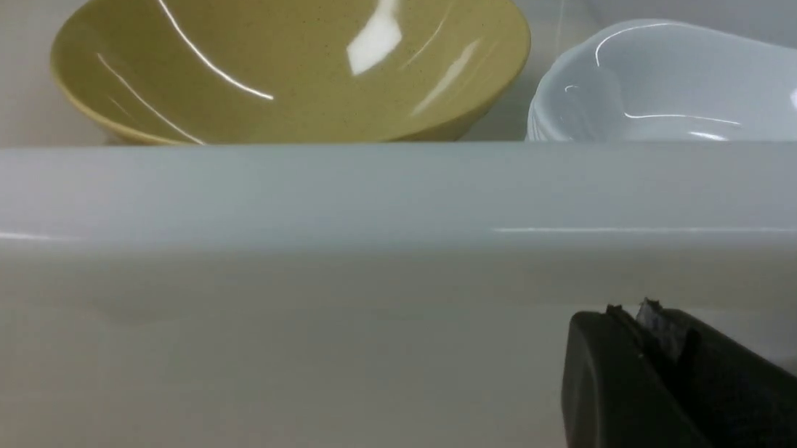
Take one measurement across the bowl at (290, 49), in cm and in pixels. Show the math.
Physical size ≈ 21.7 cm
Edges: (50, 48), (530, 42)
Size in pixels = √((530 − 50)² + (48 − 42)²) = 480 px
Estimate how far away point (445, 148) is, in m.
0.14
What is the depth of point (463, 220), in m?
0.12
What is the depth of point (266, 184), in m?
0.13
